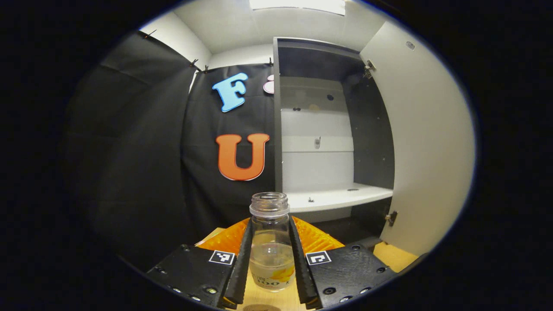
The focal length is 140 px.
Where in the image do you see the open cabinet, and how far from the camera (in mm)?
(328, 129), 564 mm

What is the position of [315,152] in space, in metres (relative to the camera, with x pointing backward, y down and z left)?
(-0.550, -0.019, -0.165)

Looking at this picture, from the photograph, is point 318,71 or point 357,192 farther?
point 318,71

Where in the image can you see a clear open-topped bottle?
[270,246]

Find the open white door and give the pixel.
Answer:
(427, 142)

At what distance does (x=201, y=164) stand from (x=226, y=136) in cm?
23.7

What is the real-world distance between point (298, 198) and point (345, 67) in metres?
0.632

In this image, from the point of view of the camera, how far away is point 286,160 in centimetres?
54.7

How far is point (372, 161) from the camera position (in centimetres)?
41.6

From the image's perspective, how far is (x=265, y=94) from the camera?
2.639 feet

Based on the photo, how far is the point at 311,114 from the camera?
0.572 metres

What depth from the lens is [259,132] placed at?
75.9 centimetres

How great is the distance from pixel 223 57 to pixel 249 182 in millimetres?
1263

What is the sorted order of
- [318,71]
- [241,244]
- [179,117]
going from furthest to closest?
[179,117]
[318,71]
[241,244]

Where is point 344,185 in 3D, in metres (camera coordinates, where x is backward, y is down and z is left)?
(-0.528, 0.139, -0.296)

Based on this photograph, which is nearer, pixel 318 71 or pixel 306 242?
pixel 306 242

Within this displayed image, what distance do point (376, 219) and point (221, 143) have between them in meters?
0.838

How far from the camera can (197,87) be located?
78.0 cm

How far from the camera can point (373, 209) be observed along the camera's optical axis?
36.4cm

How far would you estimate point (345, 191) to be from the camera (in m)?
0.394
